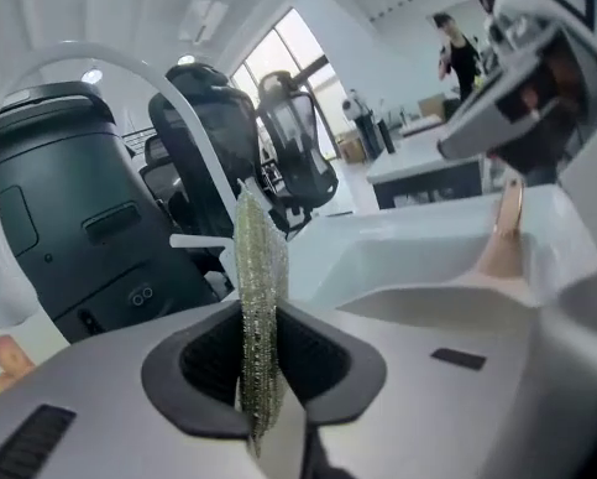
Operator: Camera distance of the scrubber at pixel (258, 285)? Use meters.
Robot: It's about 0.097 m away.
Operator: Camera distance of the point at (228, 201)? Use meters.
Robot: It's about 0.202 m away.
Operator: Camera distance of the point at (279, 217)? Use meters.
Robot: It's about 0.789 m away.
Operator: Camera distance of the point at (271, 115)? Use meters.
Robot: It's about 0.855 m away.
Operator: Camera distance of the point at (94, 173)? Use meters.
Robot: It's about 0.214 m away.
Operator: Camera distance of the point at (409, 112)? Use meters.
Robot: It's about 3.178 m away.
